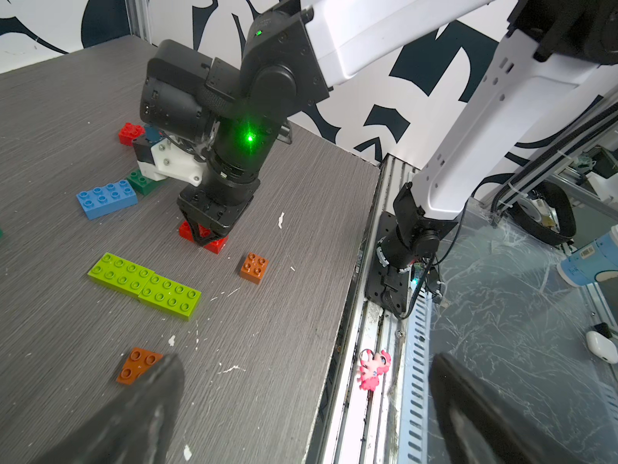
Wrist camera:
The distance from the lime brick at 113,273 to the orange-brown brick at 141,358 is 10.4cm.
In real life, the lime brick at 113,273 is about 6.2cm long.
